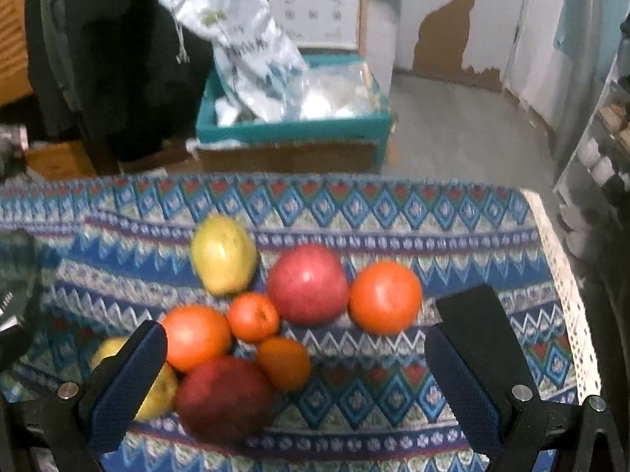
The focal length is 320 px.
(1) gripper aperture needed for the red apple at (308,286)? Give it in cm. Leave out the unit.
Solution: 6.4
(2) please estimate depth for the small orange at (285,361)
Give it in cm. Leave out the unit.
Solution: 23.2
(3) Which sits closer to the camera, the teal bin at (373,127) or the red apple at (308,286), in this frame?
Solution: red apple
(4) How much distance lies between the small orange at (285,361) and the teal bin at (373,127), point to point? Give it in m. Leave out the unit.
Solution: 0.437
